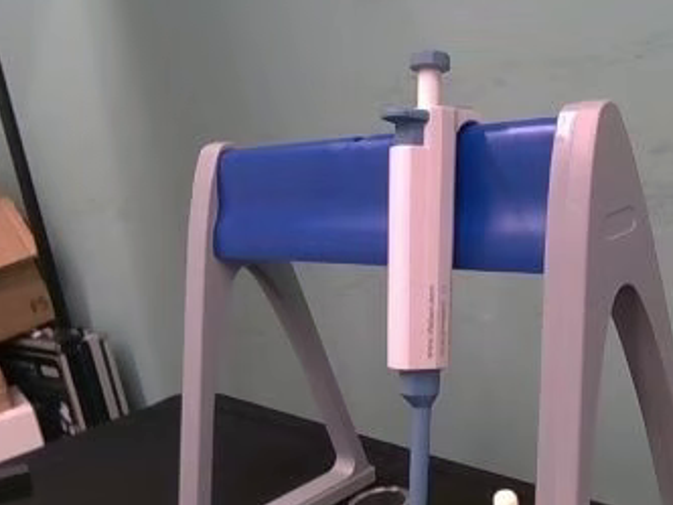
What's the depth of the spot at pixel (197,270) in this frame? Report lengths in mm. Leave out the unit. 533
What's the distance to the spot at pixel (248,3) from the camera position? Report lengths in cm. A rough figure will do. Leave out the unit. 116
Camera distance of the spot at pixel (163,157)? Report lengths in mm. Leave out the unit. 1453
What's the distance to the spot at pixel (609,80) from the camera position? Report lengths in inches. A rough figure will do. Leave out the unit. 29
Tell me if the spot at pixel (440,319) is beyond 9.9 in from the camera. yes
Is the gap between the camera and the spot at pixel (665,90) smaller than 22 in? no
